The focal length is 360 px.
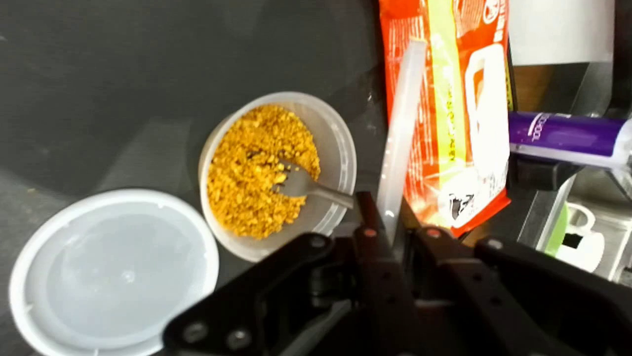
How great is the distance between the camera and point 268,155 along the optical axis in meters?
0.264

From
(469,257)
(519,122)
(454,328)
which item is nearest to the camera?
(454,328)

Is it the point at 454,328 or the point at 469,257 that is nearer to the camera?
the point at 454,328

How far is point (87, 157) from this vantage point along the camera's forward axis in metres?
0.210

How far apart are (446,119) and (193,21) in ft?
0.672

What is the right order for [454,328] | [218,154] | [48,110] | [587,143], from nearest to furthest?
[454,328]
[48,110]
[218,154]
[587,143]

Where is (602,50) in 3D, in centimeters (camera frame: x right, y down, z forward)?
(30.7, -13.7, 38.9)

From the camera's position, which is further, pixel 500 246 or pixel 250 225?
pixel 250 225

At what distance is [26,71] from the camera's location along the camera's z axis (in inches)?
7.33

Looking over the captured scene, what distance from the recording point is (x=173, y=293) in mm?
257

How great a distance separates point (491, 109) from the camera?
31.7cm

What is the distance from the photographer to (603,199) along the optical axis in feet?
2.266

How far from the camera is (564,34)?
414mm

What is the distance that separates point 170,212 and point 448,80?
0.749 feet

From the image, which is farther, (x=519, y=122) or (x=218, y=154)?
(x=519, y=122)

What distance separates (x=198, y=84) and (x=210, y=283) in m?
0.141

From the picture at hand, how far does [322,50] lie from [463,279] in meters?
0.227

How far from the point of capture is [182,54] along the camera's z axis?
0.225 meters

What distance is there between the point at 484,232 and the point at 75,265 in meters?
0.400

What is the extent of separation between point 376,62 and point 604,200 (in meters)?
0.642

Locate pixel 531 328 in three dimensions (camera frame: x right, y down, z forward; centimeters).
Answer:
(4.5, 3.1, 7.6)

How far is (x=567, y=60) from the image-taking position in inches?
16.87

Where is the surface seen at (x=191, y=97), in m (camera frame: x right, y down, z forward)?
(-0.080, -0.052, 0.234)
